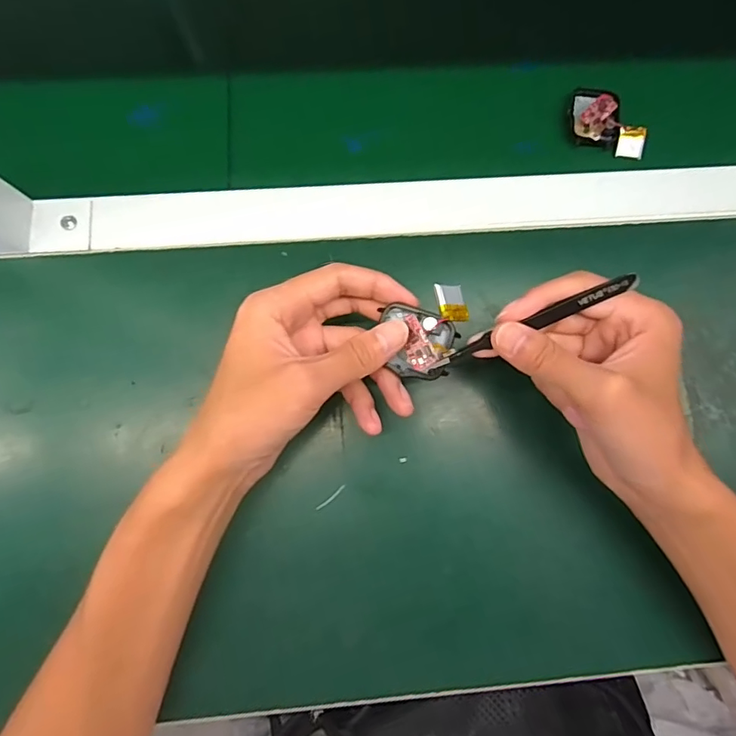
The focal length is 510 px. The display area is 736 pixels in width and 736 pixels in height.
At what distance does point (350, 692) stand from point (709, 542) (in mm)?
229

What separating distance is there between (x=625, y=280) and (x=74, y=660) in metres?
0.337

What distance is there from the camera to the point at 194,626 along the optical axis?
0.326 meters

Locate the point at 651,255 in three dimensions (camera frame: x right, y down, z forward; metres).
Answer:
(0.216, -0.086, 0.376)

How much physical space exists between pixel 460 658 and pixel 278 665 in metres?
0.113

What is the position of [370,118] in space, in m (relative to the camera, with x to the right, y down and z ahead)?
(0.002, -0.190, 0.377)

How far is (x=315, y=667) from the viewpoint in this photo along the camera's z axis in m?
0.335

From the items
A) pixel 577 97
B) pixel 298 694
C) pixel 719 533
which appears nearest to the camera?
pixel 719 533

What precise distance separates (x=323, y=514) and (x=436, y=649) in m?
0.110

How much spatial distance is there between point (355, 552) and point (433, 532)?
52mm

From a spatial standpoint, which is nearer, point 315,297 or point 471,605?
point 315,297

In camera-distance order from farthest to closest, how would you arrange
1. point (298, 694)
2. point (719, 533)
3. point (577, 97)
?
point (577, 97) → point (298, 694) → point (719, 533)

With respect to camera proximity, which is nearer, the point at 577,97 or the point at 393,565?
the point at 393,565

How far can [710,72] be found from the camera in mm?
392

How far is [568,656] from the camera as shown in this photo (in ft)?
1.089

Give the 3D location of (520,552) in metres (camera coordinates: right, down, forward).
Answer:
(0.101, 0.120, 0.343)

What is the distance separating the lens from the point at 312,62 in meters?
0.844

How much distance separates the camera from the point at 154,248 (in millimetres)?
367

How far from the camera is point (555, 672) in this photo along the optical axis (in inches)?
12.94

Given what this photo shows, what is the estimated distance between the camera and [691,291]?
14.16 inches

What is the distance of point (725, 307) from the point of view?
1.183ft

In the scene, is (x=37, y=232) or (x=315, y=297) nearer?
(x=315, y=297)

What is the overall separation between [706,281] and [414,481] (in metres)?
0.255
